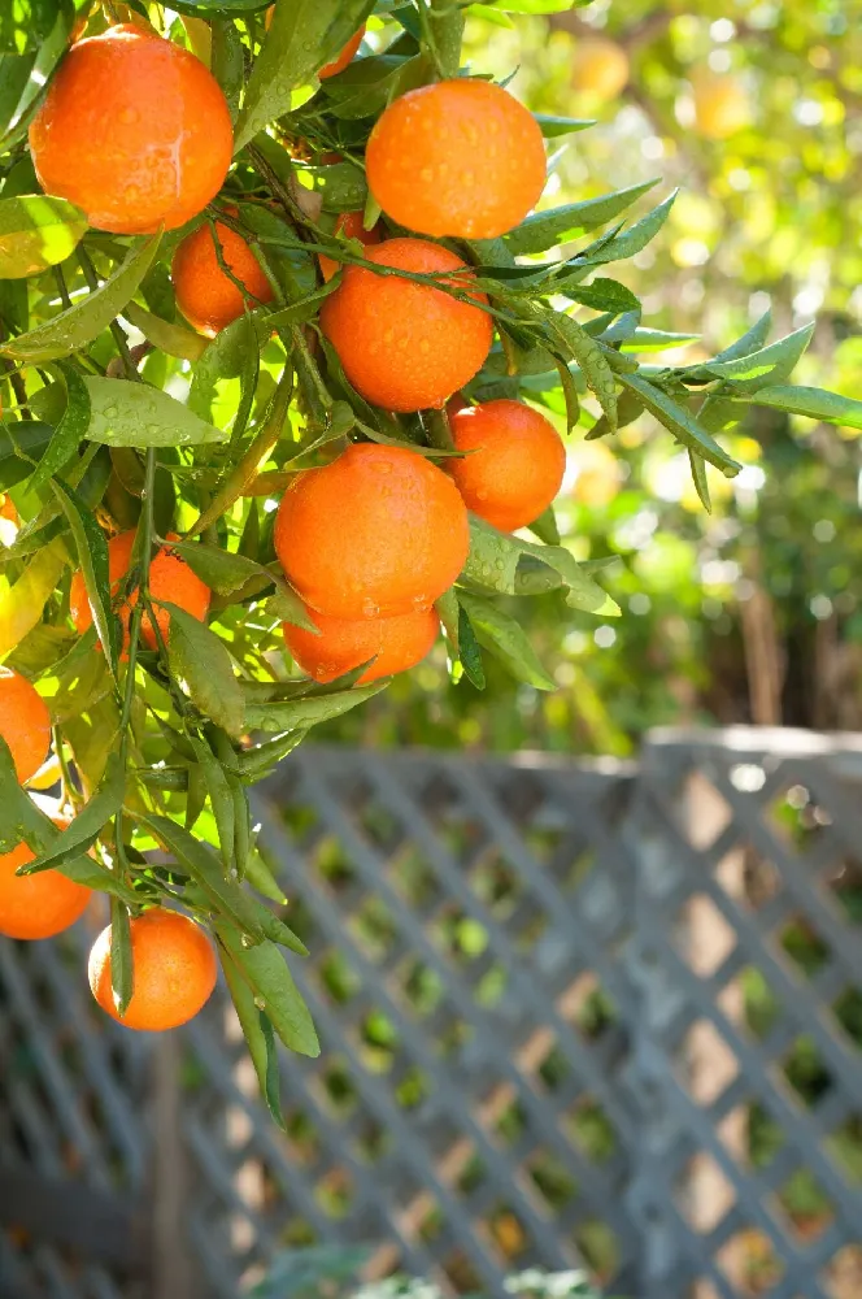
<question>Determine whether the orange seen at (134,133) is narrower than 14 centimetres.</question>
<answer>Yes</answer>
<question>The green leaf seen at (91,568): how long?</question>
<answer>7 centimetres</answer>
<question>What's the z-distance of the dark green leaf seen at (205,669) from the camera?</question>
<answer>74 centimetres</answer>
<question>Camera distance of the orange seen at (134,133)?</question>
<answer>68 centimetres</answer>
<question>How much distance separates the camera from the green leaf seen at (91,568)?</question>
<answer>71 centimetres</answer>
